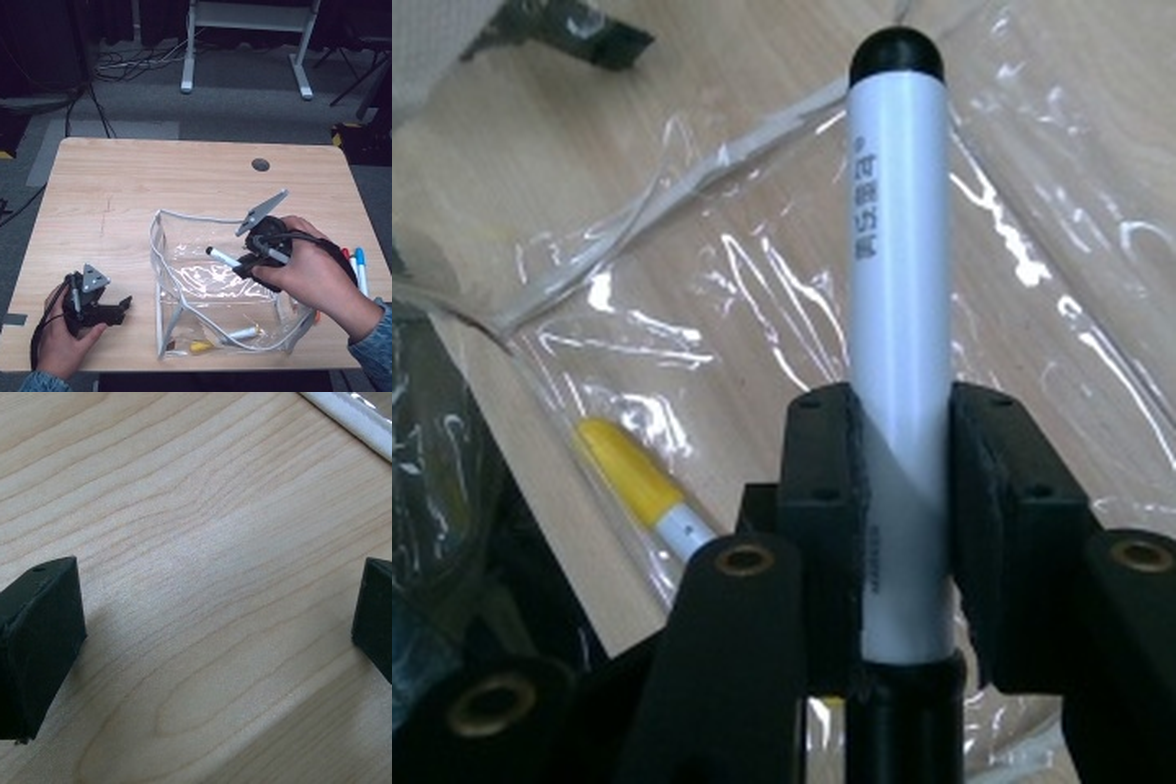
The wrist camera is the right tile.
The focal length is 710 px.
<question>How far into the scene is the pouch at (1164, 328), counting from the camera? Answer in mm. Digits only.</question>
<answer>258</answer>
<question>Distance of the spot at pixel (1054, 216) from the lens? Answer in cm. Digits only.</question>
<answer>27</answer>
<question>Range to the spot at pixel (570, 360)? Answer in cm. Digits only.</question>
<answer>28</answer>
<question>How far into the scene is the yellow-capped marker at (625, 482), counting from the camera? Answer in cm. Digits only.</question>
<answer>26</answer>
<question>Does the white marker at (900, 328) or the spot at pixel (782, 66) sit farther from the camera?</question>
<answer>spot at pixel (782, 66)</answer>
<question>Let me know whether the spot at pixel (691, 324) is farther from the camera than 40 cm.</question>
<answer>No.</answer>
